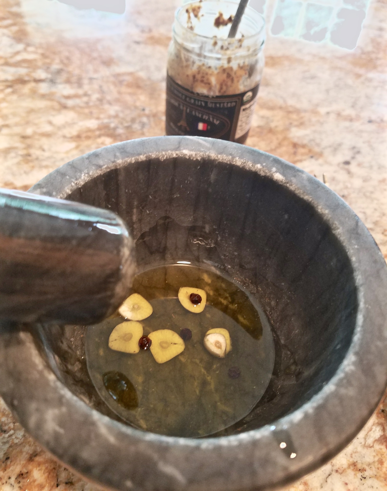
**Question:** Depth to the sliced garlic clove near x=165, y=345, please. [m] Round it. Tell me briefly.
**Answer:** That's 0.32 m.

**Question:** Nearer to camera: the olive oil pool near x=181, y=352, or the spot at pixel x=115, y=274? Tell me briefly.
**Answer:** That would be the spot at pixel x=115, y=274.

**Question:** Which is nearest the camera out of the yellow garlic slice near x=126, y=337 and the spot at pixel x=354, y=167? Tell me briefly.
**Answer:** The yellow garlic slice near x=126, y=337 sits closer.

